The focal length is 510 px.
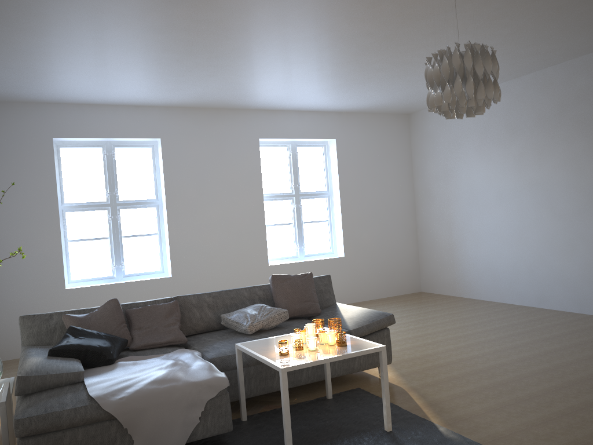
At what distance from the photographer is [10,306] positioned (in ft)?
18.2

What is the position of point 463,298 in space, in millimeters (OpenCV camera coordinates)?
(2358, 952, 7247)

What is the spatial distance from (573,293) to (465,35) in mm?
3167

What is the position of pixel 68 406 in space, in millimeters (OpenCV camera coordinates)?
(-1158, 891, 2602)

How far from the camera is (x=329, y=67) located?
17.1ft

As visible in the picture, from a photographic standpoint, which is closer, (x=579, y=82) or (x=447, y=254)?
(x=579, y=82)

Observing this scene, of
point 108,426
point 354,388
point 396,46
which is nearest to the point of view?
point 108,426

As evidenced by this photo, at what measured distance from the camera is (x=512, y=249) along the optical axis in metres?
6.48

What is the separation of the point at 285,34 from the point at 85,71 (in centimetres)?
195

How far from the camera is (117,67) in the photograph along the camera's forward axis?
470 cm

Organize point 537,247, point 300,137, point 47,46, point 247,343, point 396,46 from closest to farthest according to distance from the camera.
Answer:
point 247,343, point 47,46, point 396,46, point 537,247, point 300,137

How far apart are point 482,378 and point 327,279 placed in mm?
1576

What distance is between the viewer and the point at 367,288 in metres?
7.64

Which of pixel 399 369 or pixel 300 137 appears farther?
pixel 300 137

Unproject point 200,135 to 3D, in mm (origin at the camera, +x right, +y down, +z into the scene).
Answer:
(-1227, -1205, 6535)

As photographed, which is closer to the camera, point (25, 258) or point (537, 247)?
point (25, 258)

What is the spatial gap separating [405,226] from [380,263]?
737mm

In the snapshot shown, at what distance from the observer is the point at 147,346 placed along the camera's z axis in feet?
12.1

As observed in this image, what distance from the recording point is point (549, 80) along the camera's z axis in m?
5.84

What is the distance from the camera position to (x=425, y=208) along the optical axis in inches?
309

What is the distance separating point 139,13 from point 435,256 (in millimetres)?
5588

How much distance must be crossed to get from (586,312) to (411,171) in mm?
3318

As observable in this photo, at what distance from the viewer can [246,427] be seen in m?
3.21
